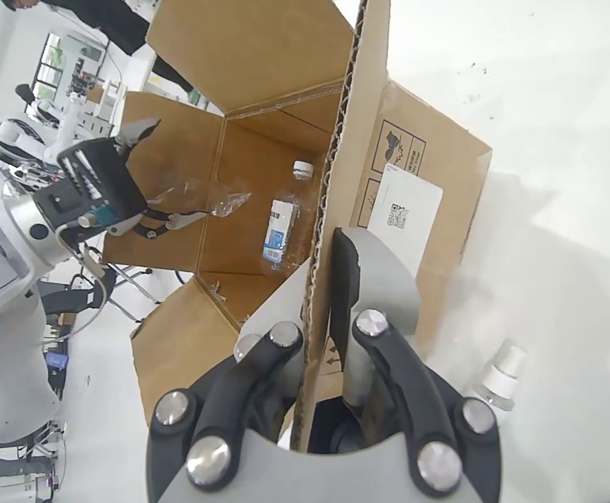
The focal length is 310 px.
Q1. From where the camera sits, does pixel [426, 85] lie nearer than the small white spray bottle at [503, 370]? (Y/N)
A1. N

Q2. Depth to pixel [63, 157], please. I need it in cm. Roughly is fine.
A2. about 25 cm

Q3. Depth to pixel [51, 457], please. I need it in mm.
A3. about 3913 mm

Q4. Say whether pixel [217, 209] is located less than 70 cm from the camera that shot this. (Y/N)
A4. Y

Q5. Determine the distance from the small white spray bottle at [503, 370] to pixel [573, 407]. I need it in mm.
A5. about 63 mm

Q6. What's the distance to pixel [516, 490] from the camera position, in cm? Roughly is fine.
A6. about 24 cm

